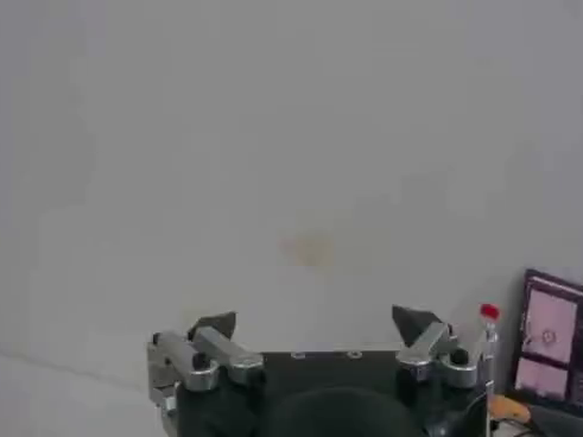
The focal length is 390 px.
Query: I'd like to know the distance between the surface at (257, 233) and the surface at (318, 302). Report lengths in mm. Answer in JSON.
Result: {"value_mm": 164}
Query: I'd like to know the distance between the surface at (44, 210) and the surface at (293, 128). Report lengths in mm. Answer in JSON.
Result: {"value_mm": 430}
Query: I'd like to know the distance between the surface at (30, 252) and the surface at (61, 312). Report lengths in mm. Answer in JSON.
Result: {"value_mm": 111}
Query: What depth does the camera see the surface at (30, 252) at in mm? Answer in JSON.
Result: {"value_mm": 633}
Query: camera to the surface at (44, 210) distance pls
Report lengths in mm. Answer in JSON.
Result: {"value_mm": 632}
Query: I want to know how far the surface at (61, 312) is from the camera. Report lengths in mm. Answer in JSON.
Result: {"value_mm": 642}
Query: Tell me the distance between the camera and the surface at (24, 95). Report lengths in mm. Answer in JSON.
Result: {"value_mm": 617}
